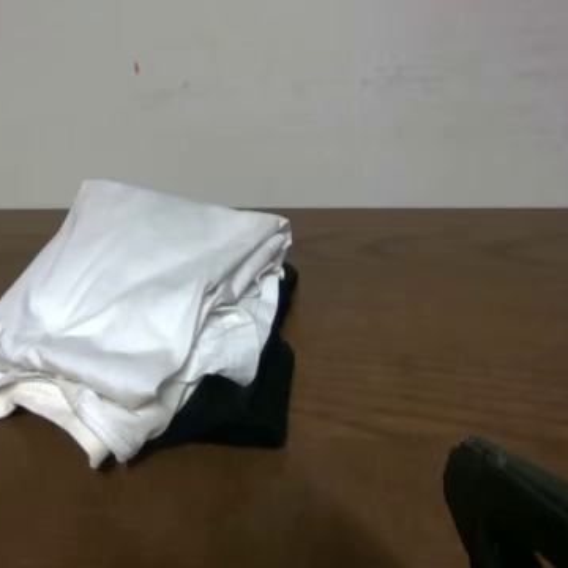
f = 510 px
> Where is the white garment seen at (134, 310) left-right relative to the gripper fingers, and how far?
[a] left 0.04 metres
[b] right 0.04 metres
a
> whats the distance to the dark cloth seen at (232, 415) from the gripper fingers
[a] 0.13 metres
[b] 0.34 metres
[c] 0.21 metres
[d] 0.08 metres
c
> Suppose you drive the end effector forward by 0.3 metres. Would you still come up short of the white garment?
[a] No
[b] Yes
a
